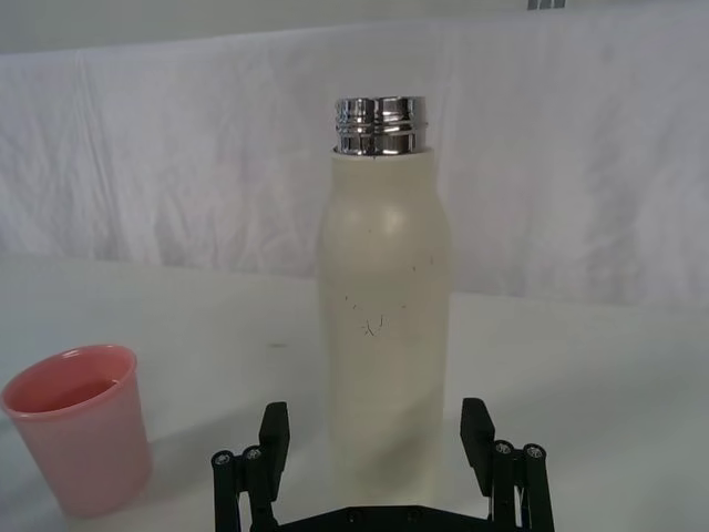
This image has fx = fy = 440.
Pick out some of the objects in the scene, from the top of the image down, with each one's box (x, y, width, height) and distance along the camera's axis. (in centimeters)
1. white cloth: [0, 2, 709, 304]; 49.4 cm
2. cream metal bottle: [318, 98, 133, 406]; 18.4 cm
3. pink plastic cup: [1, 345, 151, 173]; 22.6 cm

